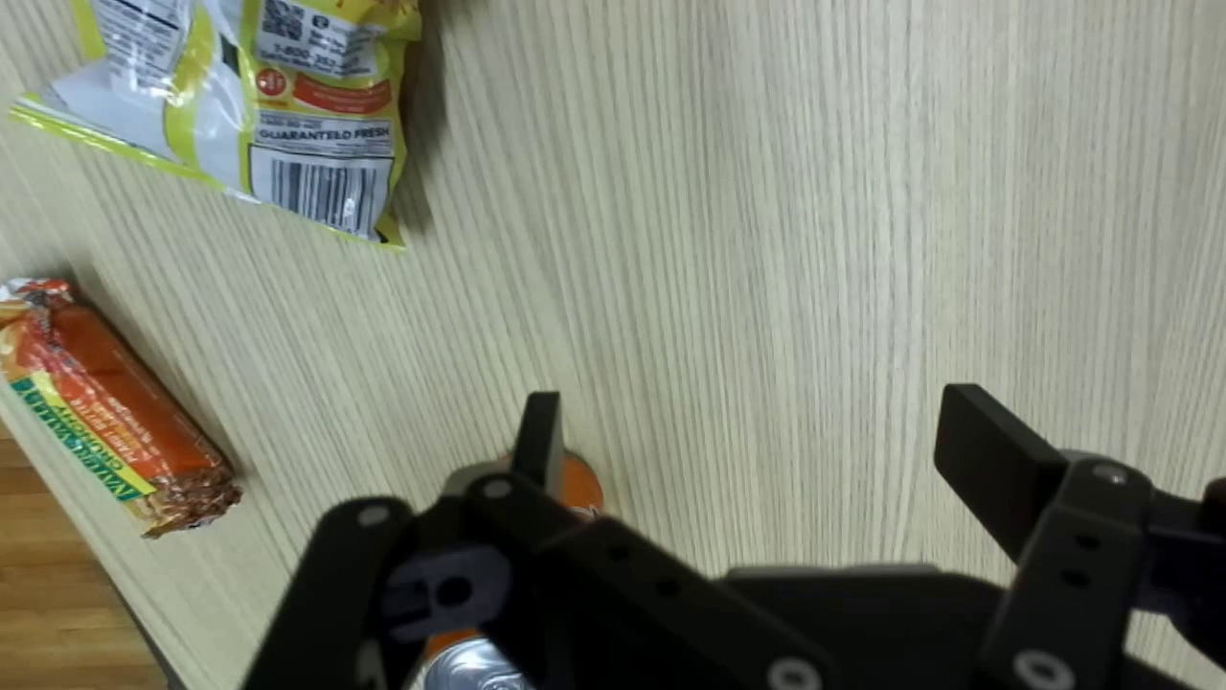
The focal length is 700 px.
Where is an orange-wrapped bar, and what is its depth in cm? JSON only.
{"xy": [119, 408], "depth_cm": 28.6}
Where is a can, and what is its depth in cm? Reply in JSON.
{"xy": [580, 483], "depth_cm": 30.4}
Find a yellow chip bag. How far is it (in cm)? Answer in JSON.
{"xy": [317, 105], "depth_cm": 21.1}
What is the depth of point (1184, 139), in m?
0.25
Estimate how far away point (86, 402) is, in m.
0.28
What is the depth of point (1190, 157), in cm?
24.9
